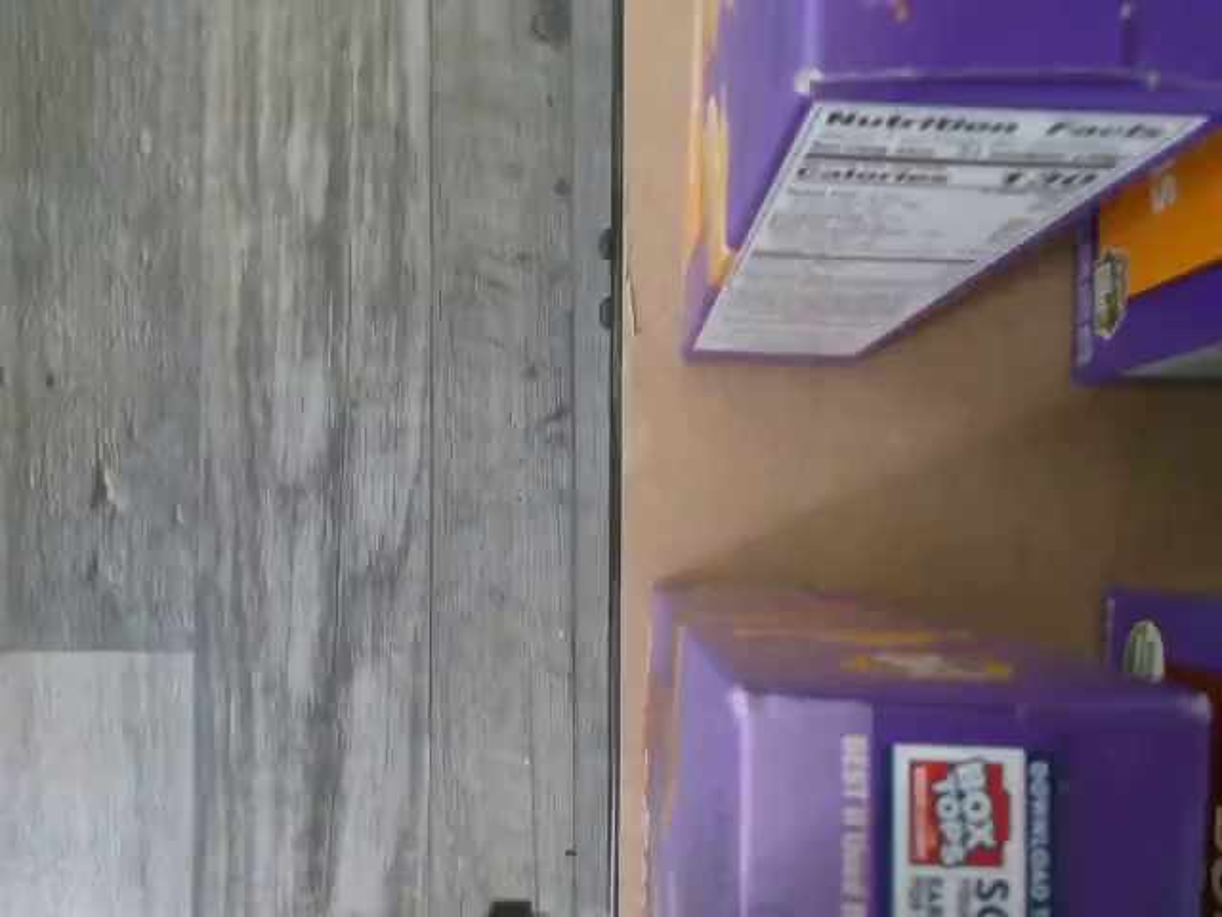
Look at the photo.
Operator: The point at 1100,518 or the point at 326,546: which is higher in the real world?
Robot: the point at 1100,518
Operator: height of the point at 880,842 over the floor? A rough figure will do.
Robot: about 11 in
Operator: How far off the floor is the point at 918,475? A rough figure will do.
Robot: about 3 in
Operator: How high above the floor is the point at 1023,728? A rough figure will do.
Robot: about 11 in
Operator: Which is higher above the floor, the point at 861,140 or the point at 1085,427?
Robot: the point at 861,140
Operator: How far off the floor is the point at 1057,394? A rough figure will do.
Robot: about 3 in
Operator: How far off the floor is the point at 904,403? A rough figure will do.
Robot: about 3 in
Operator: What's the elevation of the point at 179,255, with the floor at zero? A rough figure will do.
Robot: about 0 in
